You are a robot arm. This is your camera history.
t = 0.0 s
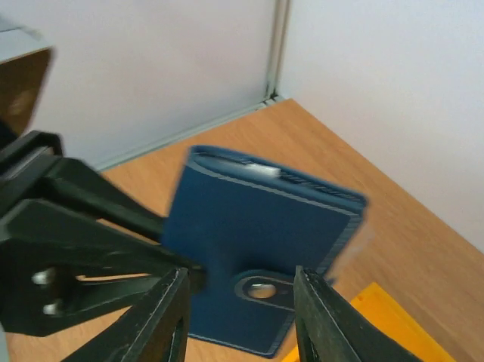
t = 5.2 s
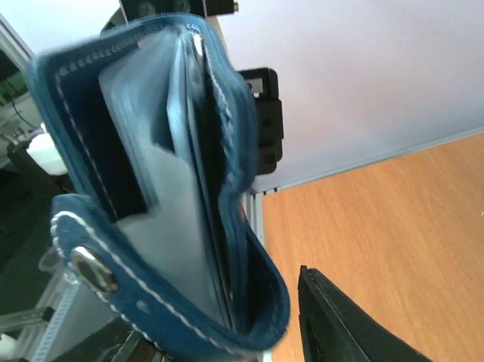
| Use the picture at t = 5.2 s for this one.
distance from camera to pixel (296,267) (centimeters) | 56.7 |
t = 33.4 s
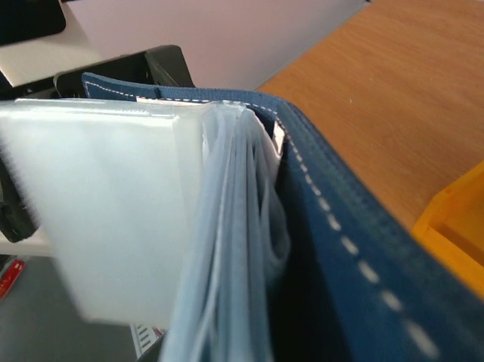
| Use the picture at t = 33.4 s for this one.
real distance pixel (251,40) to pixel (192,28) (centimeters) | 14.7 |
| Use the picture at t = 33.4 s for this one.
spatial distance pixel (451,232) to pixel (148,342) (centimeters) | 47.7 |
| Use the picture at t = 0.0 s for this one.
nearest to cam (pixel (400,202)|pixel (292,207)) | pixel (292,207) |
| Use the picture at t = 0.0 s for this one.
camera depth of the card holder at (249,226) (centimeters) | 11.6 |
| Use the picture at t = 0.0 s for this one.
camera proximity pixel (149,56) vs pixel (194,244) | pixel (194,244) |
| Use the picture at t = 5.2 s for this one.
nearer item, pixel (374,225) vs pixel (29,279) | pixel (374,225) |
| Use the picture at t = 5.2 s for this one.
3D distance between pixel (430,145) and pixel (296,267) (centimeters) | 41.7 |
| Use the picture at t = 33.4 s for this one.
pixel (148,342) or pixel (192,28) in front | pixel (148,342) |
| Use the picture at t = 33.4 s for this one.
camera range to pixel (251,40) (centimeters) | 69.2 |
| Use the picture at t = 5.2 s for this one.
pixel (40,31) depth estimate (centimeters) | 58.5 |
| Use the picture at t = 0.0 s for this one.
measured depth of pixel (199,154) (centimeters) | 11.0 |
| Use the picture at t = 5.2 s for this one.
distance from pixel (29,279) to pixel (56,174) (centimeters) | 70.3 |
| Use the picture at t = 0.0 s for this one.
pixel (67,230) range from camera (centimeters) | 11.0 |
